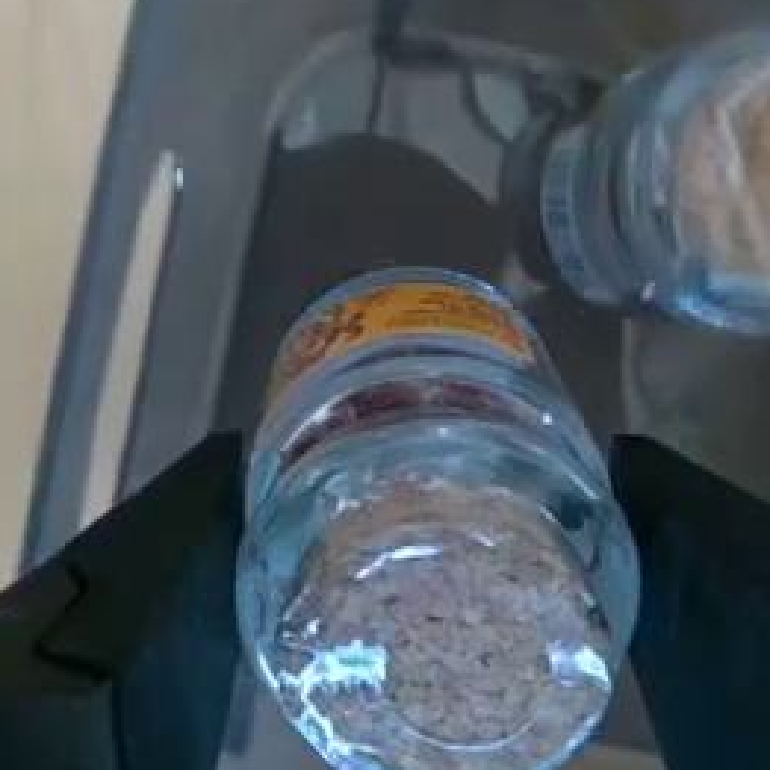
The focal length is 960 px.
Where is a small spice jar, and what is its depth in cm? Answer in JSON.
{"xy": [438, 562], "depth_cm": 7.9}
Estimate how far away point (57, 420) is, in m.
0.173
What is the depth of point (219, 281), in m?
0.172
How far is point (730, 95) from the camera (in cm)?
11.4
